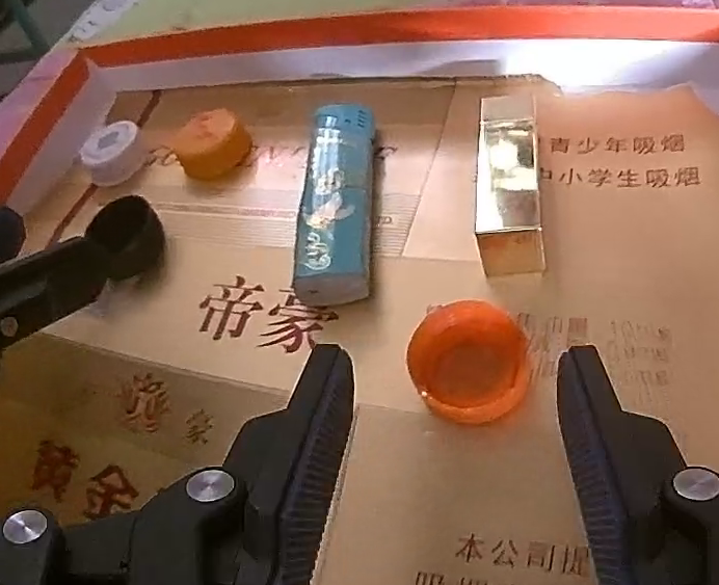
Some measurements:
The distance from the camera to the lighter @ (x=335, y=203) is 0.20 m.
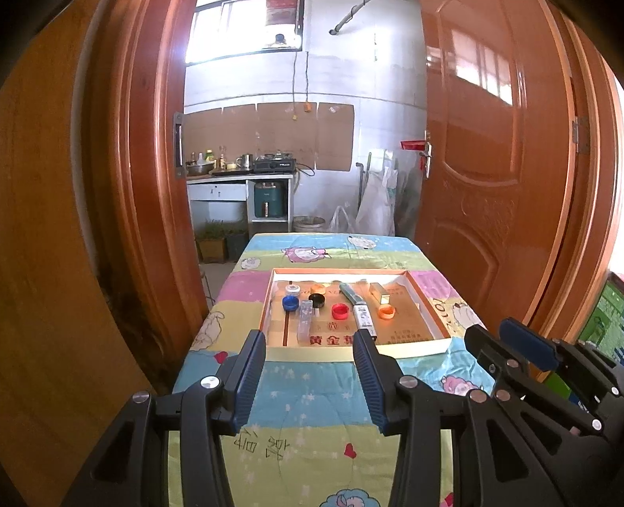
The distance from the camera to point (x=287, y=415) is 0.24 m.
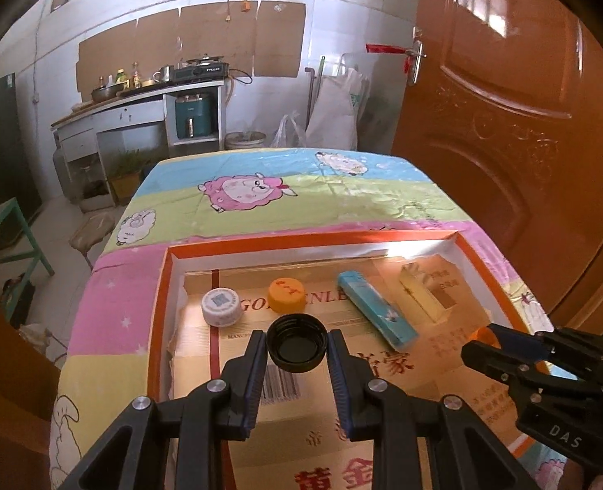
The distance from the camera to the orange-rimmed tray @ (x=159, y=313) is 0.15 m.
